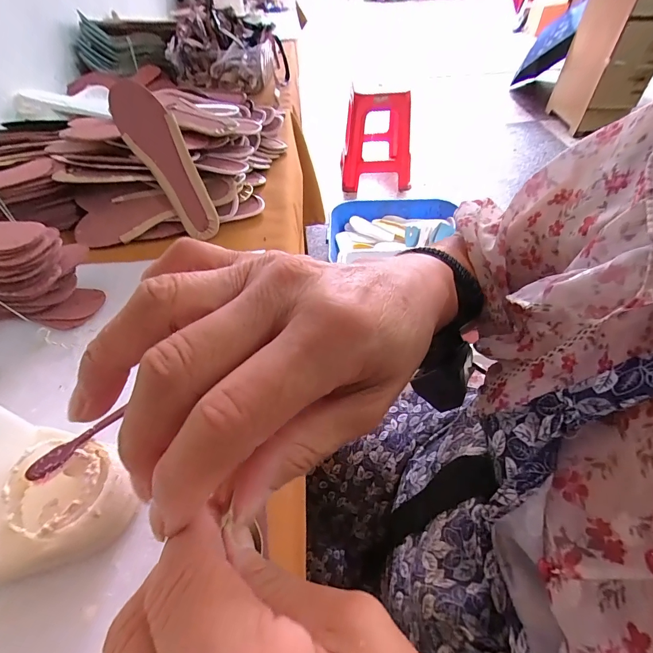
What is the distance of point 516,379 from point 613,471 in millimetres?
72

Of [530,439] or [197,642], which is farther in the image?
[530,439]

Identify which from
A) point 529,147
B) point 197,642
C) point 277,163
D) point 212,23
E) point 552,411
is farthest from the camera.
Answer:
point 529,147

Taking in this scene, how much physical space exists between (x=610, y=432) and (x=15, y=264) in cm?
49.1

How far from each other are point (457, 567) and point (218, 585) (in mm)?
210

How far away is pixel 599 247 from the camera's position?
17.8 cm

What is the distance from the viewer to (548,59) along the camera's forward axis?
2118 mm

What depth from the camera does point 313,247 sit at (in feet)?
4.922

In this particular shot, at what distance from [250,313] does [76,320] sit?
15.82 inches

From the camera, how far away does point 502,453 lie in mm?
212

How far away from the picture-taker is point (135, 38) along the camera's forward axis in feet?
2.891

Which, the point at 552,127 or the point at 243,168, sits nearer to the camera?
the point at 243,168

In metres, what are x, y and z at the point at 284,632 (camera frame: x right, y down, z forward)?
(-0.008, 0.062, 0.070)

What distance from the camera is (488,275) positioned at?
0.250 metres

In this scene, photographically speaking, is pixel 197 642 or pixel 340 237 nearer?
pixel 197 642

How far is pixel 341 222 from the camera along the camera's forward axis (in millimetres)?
1431

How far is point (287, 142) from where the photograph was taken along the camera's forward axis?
0.667 metres

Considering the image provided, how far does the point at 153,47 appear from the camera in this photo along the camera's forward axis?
876 millimetres

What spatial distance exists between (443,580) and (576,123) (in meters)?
2.568

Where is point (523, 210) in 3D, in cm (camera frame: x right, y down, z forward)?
(13.7, -8.1, 24.2)

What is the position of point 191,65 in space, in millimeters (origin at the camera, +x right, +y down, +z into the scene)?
(-325, -629, 835)

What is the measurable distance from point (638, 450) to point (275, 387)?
16.4cm

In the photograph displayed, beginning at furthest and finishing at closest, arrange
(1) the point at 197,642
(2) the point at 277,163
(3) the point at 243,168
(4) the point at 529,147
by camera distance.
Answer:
(4) the point at 529,147 → (2) the point at 277,163 → (3) the point at 243,168 → (1) the point at 197,642
